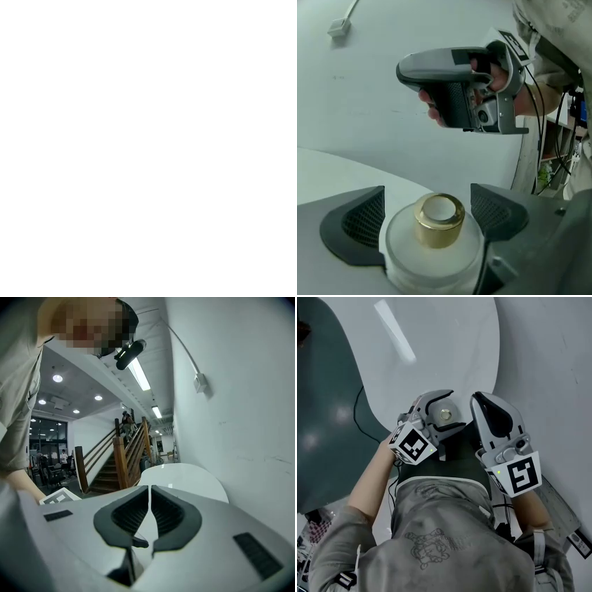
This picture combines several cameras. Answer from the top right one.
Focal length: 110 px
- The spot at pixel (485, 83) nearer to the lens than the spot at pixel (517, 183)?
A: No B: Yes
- B: Yes
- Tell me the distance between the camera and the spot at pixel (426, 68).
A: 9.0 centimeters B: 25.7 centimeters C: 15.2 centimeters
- A: 9.0 centimeters
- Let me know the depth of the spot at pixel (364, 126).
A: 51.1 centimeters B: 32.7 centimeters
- B: 32.7 centimeters
